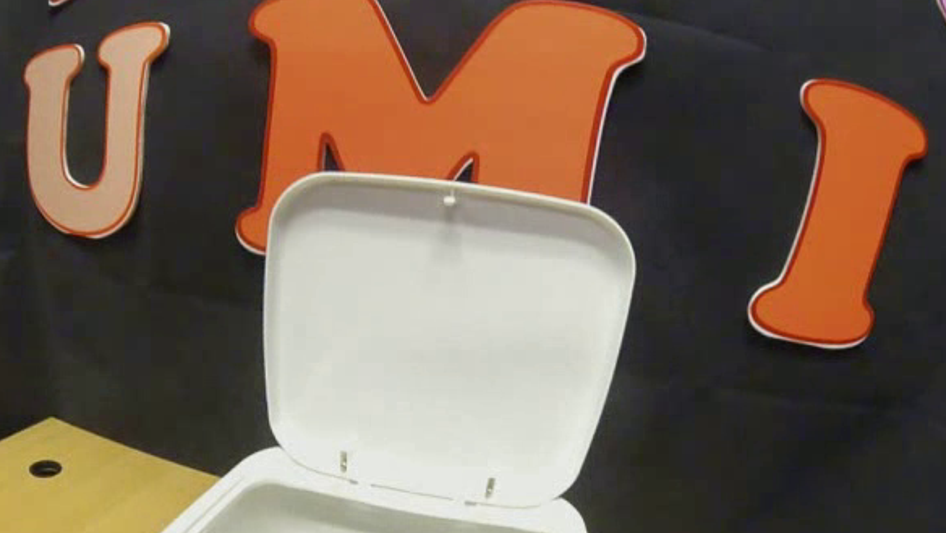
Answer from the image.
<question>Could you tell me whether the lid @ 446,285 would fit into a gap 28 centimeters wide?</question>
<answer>Yes</answer>
